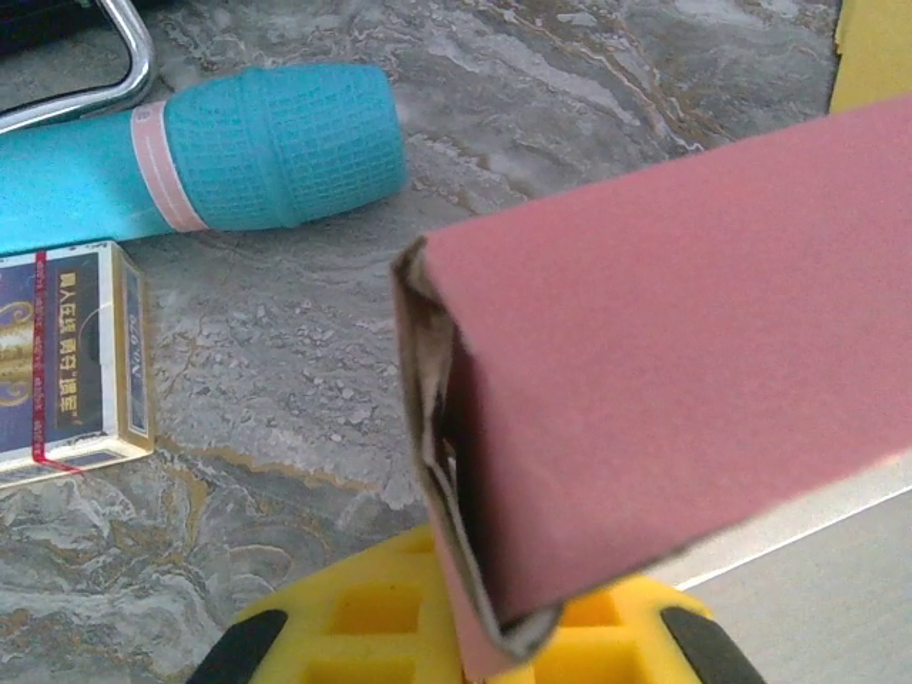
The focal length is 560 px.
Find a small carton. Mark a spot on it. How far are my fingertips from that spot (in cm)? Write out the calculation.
Where the fingertips would meet: at (470, 553), depth ≈ 9.3 cm
Small carton: at (74, 352), depth ≈ 14.4 cm
Forward = object depth − fingertip depth = 14.4 − 9.3 = 5.1 cm
Right of the fingertips ≈ -10.3 cm
Down from the fingertips ≈ -3.2 cm
Distance = √(forward² + right² + down²) = √(5.1² + (-10.3)² + (-3.2)²) = 11.9 cm
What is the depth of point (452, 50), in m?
0.219
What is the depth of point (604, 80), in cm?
22.0
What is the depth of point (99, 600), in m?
0.140
